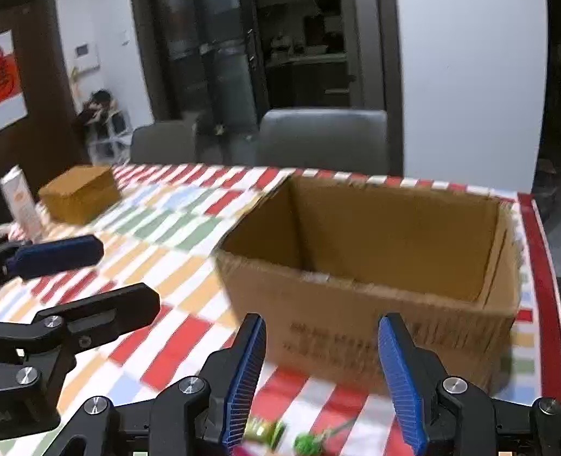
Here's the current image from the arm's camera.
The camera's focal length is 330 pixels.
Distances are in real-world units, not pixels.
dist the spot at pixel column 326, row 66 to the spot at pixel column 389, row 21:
233.7cm.
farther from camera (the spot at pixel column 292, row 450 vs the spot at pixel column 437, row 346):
The spot at pixel column 292, row 450.
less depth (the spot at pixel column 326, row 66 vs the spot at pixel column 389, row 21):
The spot at pixel column 389, row 21.
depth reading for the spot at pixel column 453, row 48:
102.6cm.
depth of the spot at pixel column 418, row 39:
107.9cm.
